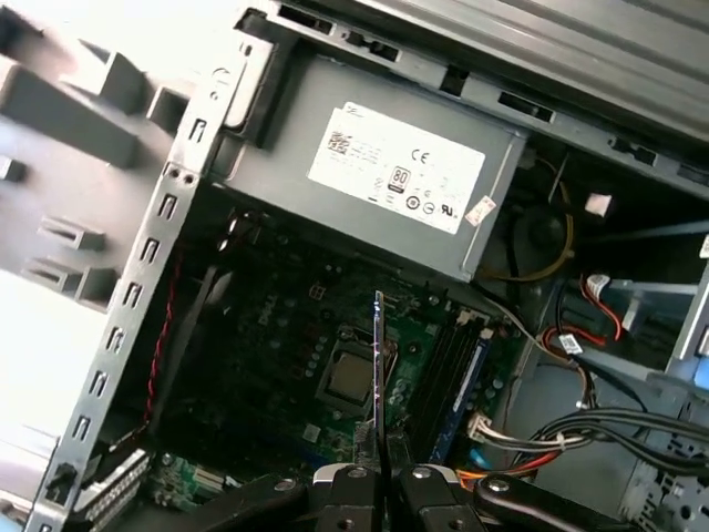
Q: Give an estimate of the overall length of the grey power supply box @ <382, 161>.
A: 11.5 centimeters
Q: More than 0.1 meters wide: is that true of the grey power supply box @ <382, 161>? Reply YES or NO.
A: NO
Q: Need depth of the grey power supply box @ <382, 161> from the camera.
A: 21.6 centimeters
